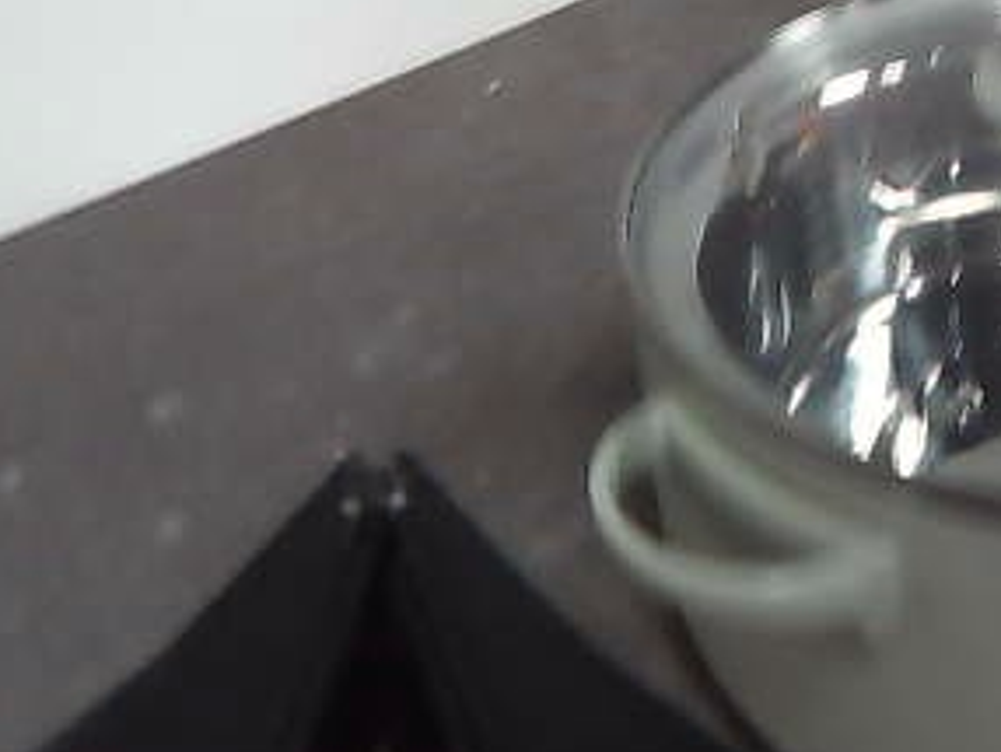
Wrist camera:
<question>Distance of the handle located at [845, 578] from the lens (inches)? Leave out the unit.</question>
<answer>12.5</answer>
